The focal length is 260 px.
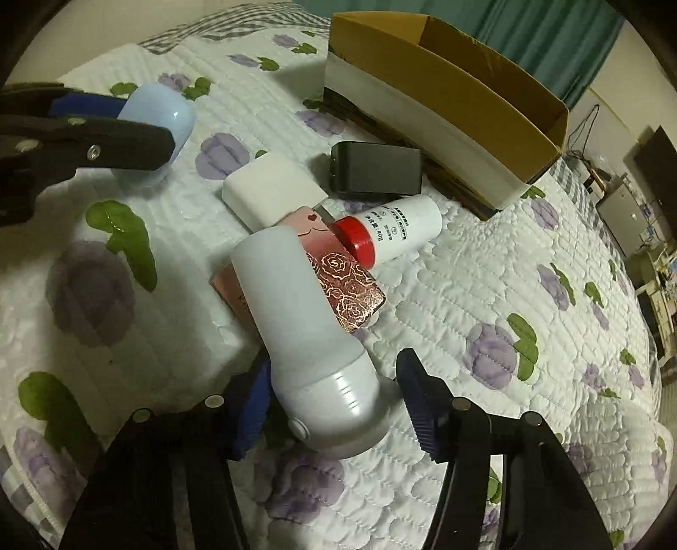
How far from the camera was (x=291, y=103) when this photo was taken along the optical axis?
0.215 meters

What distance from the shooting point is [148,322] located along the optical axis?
0.102 m

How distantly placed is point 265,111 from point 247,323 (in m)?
0.190

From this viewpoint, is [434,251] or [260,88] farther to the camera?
[260,88]

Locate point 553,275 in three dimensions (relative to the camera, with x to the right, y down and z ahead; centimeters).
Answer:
(20.7, -0.8, 18.8)

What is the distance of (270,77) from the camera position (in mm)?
213

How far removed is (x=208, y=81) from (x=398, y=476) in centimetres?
34.7

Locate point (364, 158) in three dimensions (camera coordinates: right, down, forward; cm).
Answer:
(1.8, -8.8, 16.5)

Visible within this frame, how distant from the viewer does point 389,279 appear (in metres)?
0.163

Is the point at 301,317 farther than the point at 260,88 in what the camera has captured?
No

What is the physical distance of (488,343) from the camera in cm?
15.0

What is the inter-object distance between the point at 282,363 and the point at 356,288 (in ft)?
0.190

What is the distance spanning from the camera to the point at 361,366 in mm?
93

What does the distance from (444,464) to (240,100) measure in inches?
12.31

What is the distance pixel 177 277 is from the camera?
0.117m

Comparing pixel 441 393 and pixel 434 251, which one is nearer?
pixel 441 393

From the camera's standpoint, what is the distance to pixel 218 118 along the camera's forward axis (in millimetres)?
172

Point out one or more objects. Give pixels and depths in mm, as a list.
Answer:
- red cap (357, 242): 143 mm
- pink rose-patterned box (350, 288): 134 mm
- black charger (376, 173): 170 mm
- white charger (273, 188): 146 mm
